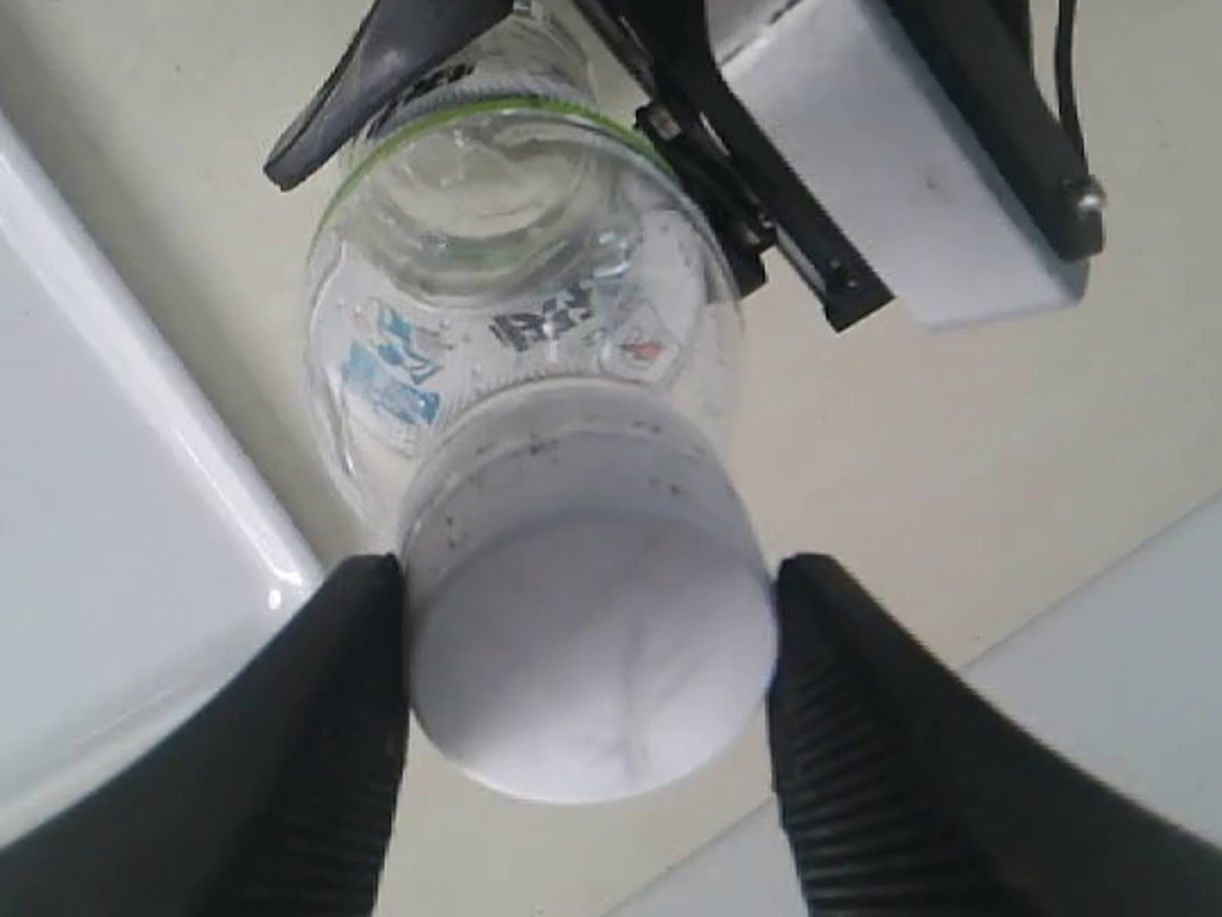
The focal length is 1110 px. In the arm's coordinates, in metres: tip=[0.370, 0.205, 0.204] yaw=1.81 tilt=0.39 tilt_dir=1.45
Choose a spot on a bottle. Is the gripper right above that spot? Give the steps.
Bottle: pixel (594, 612)
Where the gripper would land: (277, 83)
Offset right in the picture ≈ -0.005 m, after correcting for the viewing angle (in raw pixels, the point is right of the landing spot)
Offset up in the picture ≈ 0.017 m, after correcting for the viewing angle (in raw pixels, the point is below the landing spot)
Picture right, in the arm's axes = (cos(yaw), sin(yaw)) = (cos(1.81), sin(1.81)) = (-0.237, 0.972)
Picture up, in the arm's axes = (-sin(yaw), cos(yaw)) = (-0.972, -0.237)
Move = offset right × picture right + offset up × picture up = -0.005 × (-0.237, 0.972) + 0.017 × (-0.972, -0.237) = (-0.015, -0.009) m
Goal = tip + move = (0.370, 0.205) + (-0.015, -0.009) = (0.355, 0.196) m
Length of the move = √((-0.015)² + (-0.009)²) = 0.017 m
Lined up (within 0.02 m)? 0.017 < 0.02, so yes
